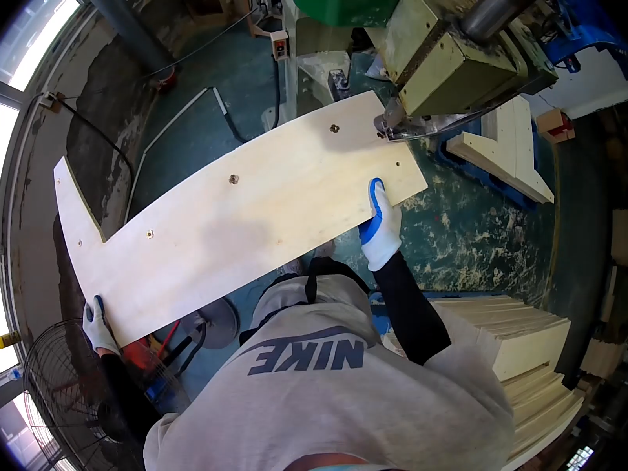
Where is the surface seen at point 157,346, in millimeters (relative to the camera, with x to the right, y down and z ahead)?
(-1126, 797, 1323)

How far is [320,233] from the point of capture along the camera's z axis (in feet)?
1.32

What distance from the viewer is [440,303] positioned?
1.18 metres

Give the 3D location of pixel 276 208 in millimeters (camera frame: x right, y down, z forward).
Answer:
(-62, -45, 396)

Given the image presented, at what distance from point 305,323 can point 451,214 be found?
4.845ft

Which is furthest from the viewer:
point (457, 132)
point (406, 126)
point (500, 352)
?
point (457, 132)

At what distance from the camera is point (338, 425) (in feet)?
0.54

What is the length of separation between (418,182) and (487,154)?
1223 mm

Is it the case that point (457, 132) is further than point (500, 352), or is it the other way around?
point (457, 132)

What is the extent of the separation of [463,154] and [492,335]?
3.635 feet

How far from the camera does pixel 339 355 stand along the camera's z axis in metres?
0.29

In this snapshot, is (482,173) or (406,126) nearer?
(406,126)

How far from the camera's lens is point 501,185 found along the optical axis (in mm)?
1400

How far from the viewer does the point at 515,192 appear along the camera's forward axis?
1389mm

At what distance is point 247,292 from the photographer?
4.529 ft

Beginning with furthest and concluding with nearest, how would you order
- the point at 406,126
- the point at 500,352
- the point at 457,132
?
the point at 457,132, the point at 500,352, the point at 406,126

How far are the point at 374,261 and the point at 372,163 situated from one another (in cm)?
17.4

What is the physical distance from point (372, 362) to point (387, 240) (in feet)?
0.65

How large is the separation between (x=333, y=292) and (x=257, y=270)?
0.25 m

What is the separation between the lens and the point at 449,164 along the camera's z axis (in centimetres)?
141.8

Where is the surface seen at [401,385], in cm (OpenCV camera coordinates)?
(9.7, 16.6, 21.5)

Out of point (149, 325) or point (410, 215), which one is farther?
point (410, 215)

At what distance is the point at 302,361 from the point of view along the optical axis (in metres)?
0.27
